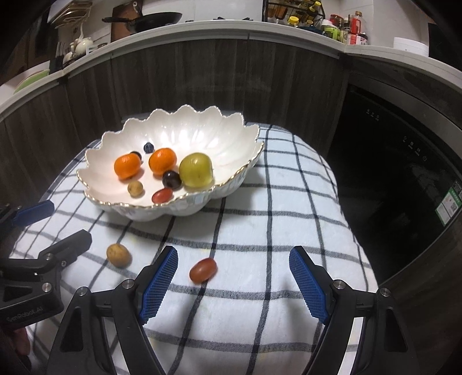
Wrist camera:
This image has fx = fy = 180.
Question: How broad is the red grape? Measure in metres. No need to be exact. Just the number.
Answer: 0.02

